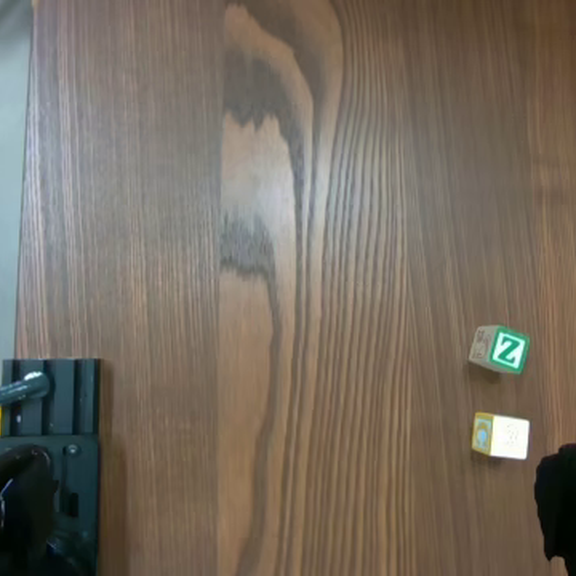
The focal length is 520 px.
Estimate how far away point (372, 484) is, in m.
0.399
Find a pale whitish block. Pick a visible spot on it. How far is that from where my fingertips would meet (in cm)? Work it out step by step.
Where the fingertips would meet: at (298, 473), depth ≈ 9.5 cm
Pale whitish block: at (500, 431), depth ≈ 39.1 cm
Forward = object depth - fingertip depth = 39.1 - 9.5 = 29.6 cm
Right of the fingertips ≈ 15.0 cm
Down from the fingertips ≈ 7.4 cm
Straight-line distance = sqrt(forward^2 + right^2 + down^2) = sqrt(29.6^2 + 15.0^2 + 7.4^2) = 34.0 cm
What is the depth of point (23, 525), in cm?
8.7
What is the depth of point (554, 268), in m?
0.450
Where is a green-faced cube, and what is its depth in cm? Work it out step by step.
Position in the image: (500, 346)
Edges: (474, 342), (525, 355)
Span in the image = sqrt((525 - 474)^2 + (355 - 342)^2) = 53 px
Real span ≈ 3.9 cm
Depth = focal length * real span / span in the image = 520 * 3.9 / 53 = 38.3 cm
